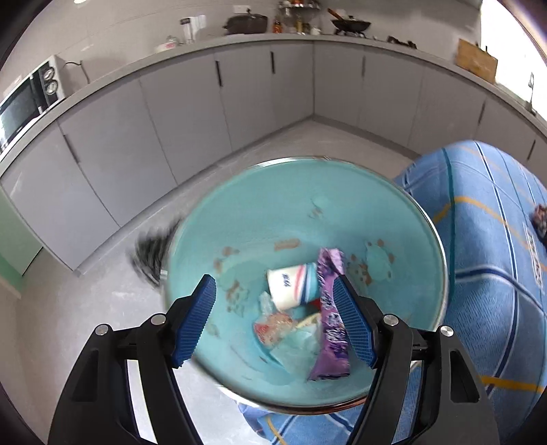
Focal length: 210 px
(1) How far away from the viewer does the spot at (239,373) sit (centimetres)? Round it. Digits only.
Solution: 12
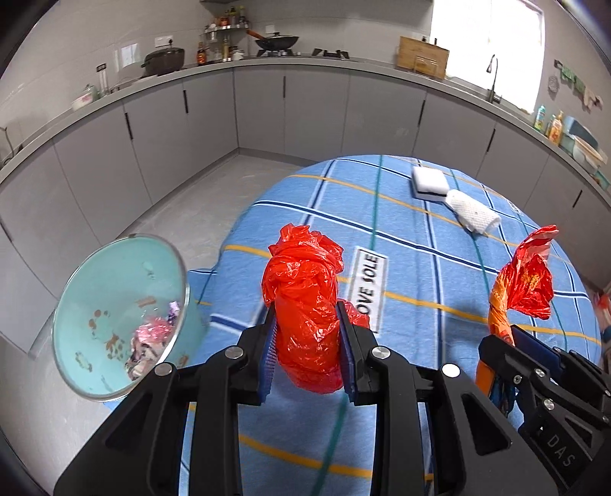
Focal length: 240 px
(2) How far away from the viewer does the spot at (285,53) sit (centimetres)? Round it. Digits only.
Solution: 121
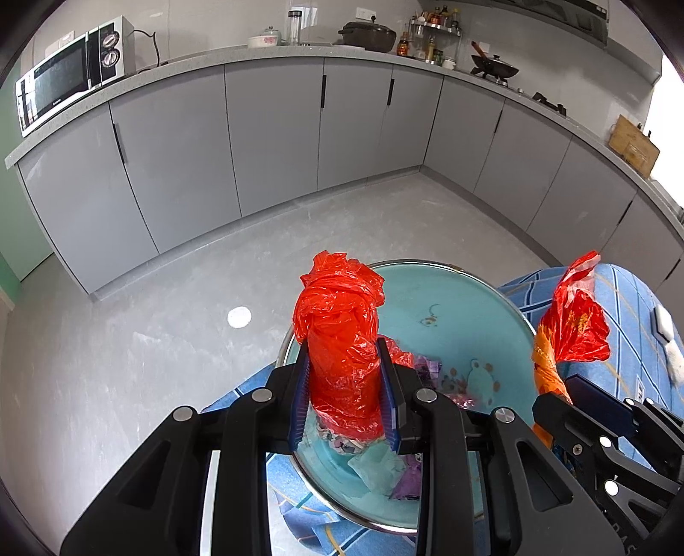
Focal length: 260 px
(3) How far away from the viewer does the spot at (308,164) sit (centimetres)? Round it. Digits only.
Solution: 110
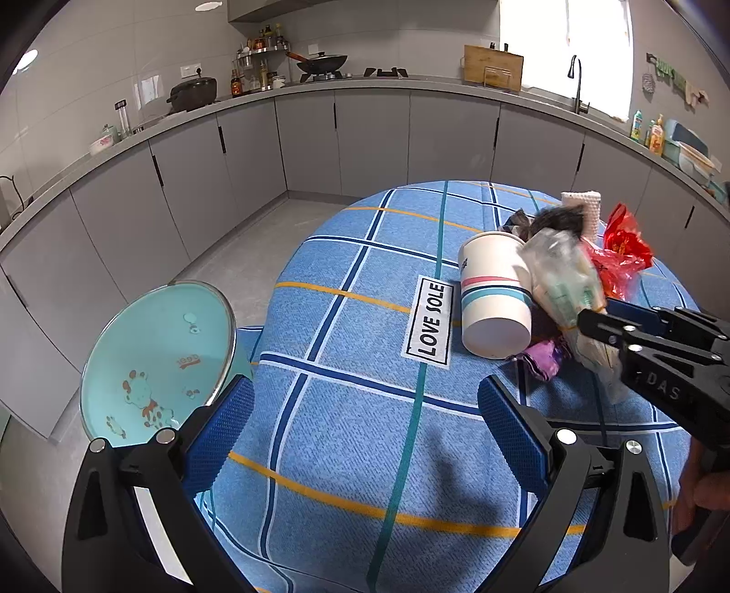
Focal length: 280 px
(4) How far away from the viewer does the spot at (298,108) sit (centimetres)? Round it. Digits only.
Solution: 130
